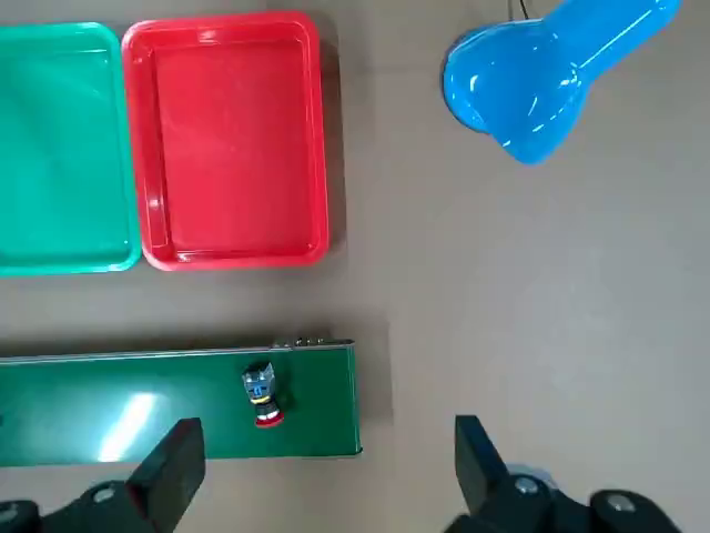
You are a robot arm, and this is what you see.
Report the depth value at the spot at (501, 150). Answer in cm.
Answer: 59.3 centimetres
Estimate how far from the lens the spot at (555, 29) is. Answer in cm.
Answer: 28.4 centimetres
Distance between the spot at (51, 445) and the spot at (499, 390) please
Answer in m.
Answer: 0.650 metres
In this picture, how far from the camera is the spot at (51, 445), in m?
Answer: 0.605 metres
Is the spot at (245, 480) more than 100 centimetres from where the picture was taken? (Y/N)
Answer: N
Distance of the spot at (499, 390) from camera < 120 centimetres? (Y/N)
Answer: Y
